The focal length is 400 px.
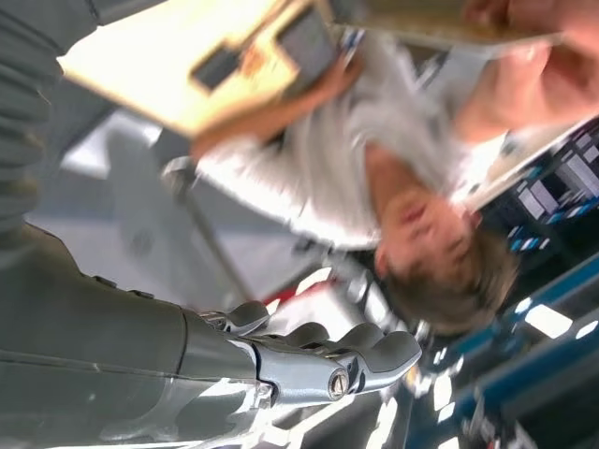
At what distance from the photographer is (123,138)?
165.0 cm

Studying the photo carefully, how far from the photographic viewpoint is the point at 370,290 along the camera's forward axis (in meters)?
1.937

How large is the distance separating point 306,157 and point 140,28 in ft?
1.173

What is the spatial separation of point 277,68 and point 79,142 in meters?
1.219

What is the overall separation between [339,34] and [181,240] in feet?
3.455

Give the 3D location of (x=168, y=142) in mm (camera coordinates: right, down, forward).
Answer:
(-620, -390, 1943)

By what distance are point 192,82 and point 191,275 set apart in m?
0.962

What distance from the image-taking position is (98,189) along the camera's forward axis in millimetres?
1909

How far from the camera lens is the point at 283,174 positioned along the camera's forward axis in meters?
0.709

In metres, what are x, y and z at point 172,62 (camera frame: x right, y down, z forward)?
(-0.162, -0.208, 0.523)

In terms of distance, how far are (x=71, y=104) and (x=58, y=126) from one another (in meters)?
0.112

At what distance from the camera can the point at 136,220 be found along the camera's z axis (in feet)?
4.941

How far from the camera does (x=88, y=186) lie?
6.059 ft

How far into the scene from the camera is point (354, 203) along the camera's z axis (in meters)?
0.728

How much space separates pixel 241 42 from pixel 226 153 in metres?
0.181

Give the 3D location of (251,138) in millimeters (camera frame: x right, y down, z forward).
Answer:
(-81, -146, 693)

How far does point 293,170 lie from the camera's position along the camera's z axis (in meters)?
0.720

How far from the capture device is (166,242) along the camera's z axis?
4.801ft
